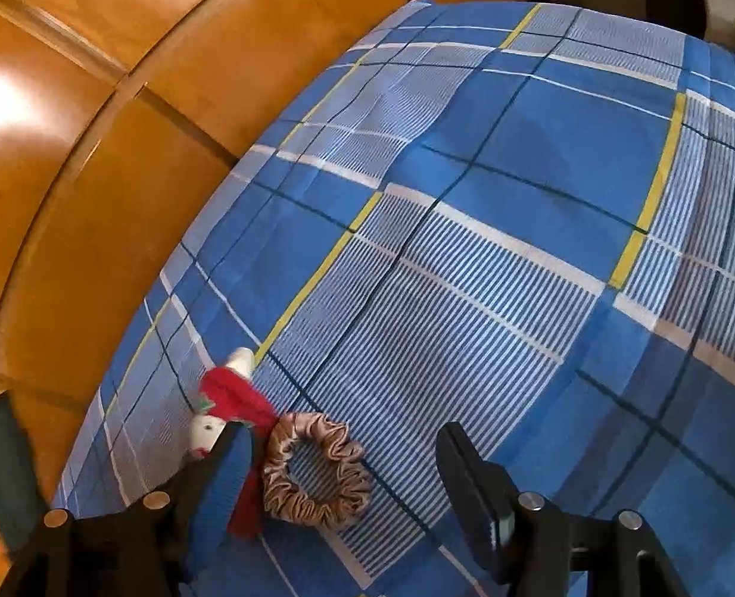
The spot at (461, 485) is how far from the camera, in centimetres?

I'd estimate 8.5 cm.

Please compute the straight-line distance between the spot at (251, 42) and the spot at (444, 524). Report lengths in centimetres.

Roughly 46.6 cm in a straight line.

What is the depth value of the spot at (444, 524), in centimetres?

Its depth is about 12.9 cm.

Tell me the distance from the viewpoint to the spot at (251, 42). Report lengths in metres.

Around 0.328 m.

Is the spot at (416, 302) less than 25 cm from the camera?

yes

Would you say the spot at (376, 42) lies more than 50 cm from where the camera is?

no

